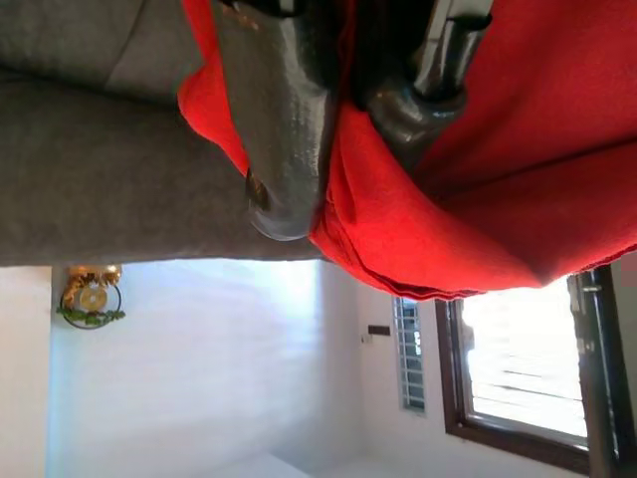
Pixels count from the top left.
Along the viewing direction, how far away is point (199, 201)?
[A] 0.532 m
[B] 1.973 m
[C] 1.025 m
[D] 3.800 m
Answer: A
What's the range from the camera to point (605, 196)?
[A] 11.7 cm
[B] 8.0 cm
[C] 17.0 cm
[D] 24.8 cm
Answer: B
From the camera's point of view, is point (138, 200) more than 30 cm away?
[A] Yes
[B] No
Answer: A
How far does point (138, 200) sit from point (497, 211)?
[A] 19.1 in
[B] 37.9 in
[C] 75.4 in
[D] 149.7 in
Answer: A
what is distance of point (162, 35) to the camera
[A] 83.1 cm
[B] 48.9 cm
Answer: B
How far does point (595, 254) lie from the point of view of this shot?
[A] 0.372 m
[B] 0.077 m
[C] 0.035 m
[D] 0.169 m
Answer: B
